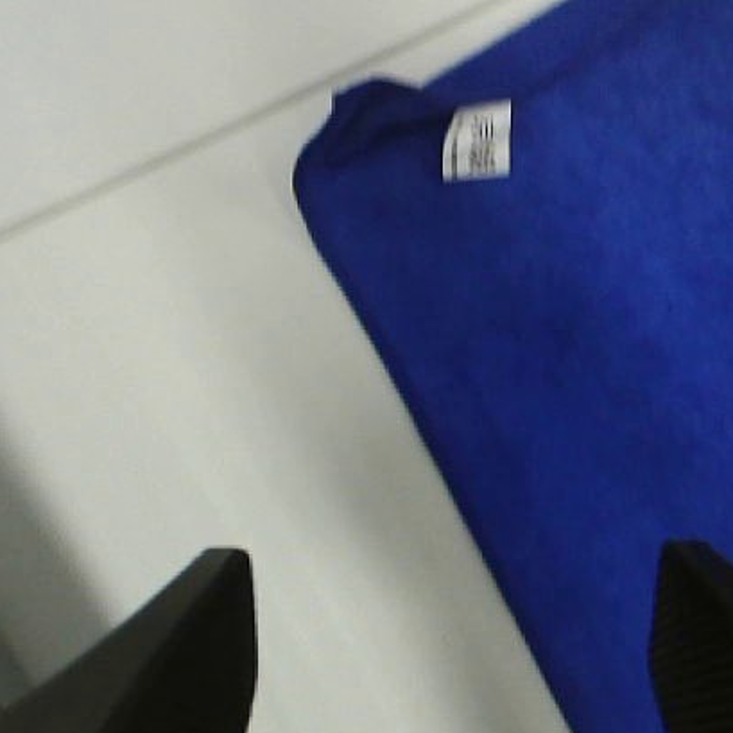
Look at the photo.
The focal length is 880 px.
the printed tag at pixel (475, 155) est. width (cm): 2.4
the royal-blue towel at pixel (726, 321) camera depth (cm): 33.0
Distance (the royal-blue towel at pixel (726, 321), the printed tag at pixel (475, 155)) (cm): 11.3
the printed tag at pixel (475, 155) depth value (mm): 338
